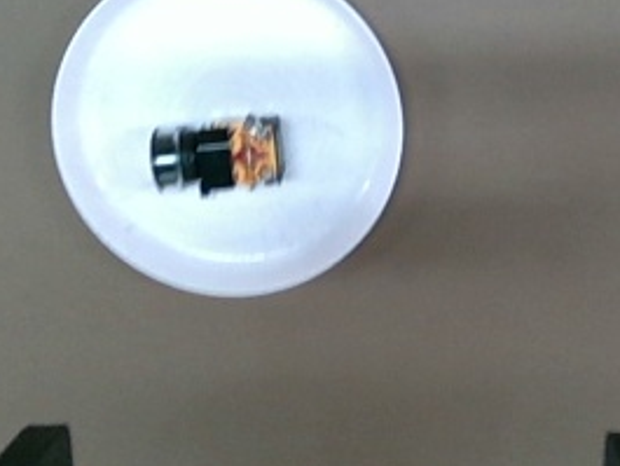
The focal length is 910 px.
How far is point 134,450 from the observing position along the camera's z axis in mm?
566

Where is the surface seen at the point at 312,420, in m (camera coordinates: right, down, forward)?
(0.003, 0.108, 0.550)

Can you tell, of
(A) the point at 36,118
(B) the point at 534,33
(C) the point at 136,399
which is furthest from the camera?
(C) the point at 136,399

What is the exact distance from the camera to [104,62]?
48.7 cm

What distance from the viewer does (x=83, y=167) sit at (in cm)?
50.3

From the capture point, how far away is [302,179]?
1.646 ft

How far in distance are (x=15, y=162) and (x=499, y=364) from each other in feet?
0.969

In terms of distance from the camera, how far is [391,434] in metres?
0.548

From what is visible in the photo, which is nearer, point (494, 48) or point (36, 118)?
point (494, 48)

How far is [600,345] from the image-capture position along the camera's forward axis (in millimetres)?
519

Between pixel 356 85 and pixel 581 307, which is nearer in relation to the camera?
pixel 356 85

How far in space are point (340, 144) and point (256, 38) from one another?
0.072 m

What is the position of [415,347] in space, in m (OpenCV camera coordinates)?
(0.062, 0.065, 0.530)

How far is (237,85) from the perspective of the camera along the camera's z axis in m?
0.490

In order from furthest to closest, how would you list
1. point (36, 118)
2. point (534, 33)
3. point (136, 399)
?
point (136, 399) > point (36, 118) > point (534, 33)

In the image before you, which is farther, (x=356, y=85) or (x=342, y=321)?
(x=342, y=321)

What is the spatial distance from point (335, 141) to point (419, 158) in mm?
47

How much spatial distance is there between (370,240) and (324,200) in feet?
0.117

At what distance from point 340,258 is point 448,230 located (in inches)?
2.46

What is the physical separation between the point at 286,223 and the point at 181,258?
0.062 metres

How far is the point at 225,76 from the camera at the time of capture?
1.602 ft

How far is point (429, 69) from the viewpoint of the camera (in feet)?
1.575

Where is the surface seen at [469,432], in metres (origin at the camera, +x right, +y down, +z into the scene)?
(0.095, 0.116, 0.543)
